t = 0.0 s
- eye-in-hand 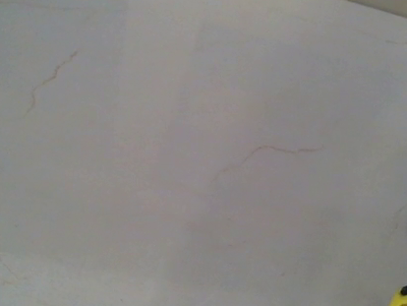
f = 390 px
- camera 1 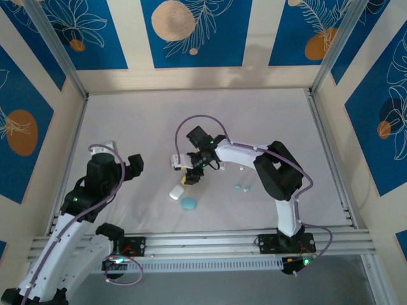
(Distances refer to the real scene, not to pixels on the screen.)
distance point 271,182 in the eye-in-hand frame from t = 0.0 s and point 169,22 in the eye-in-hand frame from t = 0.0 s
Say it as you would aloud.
Two hundred twenty-six millimetres
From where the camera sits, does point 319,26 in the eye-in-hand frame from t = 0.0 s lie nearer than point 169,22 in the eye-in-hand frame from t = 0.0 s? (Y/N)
N
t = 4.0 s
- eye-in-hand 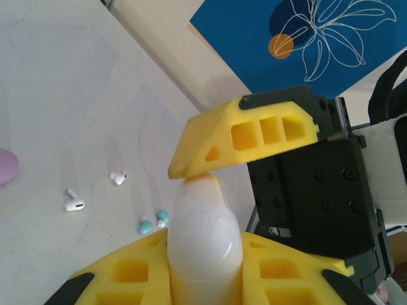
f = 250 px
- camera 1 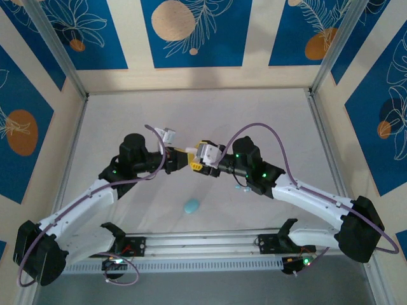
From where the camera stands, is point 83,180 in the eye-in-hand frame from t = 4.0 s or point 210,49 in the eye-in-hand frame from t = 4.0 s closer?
Point 83,180 in the eye-in-hand frame from t = 4.0 s
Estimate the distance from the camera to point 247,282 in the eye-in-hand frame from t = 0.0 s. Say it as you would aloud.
Three hundred sixteen millimetres
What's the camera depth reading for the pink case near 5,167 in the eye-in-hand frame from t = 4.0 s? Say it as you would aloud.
Two hundred seventy-six millimetres
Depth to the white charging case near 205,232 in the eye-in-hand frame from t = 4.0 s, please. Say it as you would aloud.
Sixty-five millimetres
